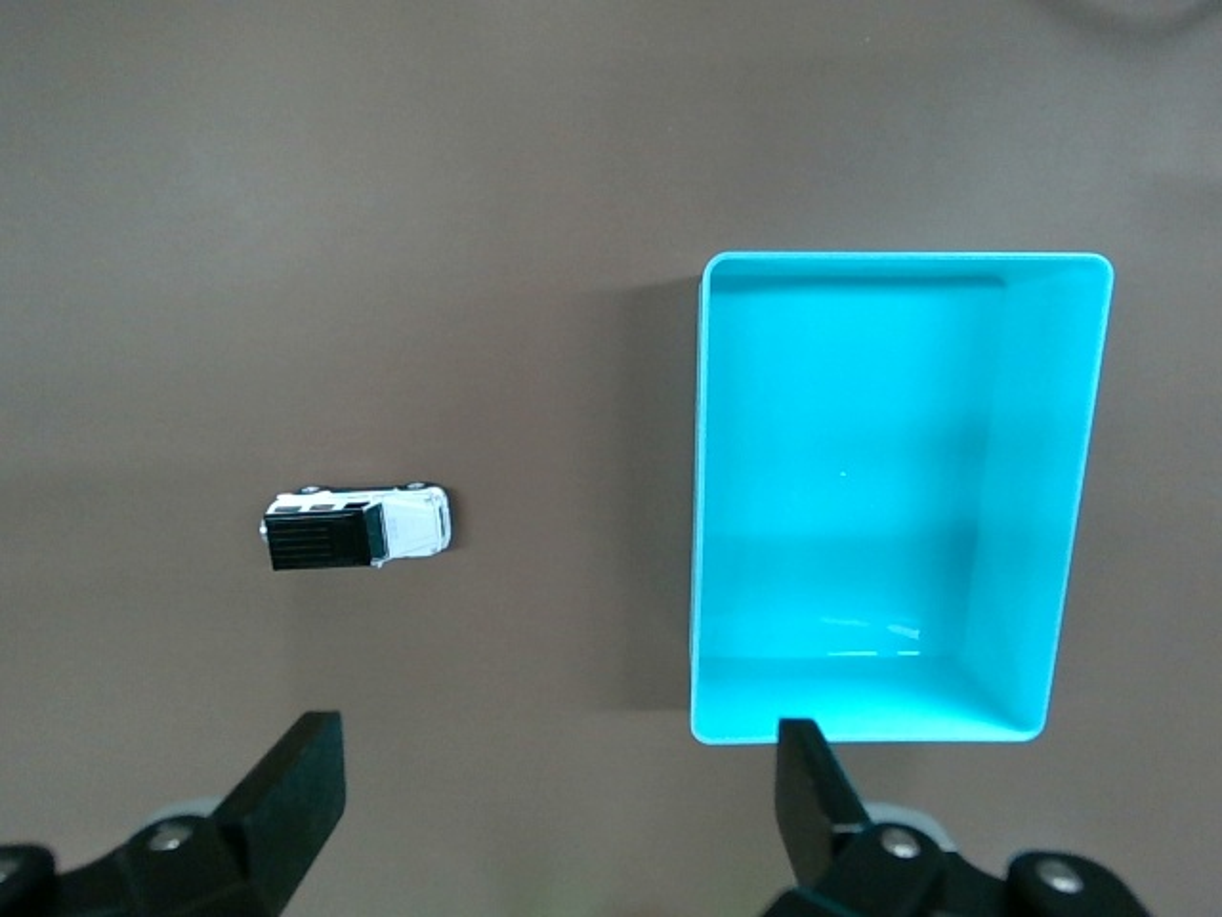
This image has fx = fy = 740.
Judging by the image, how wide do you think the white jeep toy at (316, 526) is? 5.4 cm
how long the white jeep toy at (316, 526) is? 12.9 cm
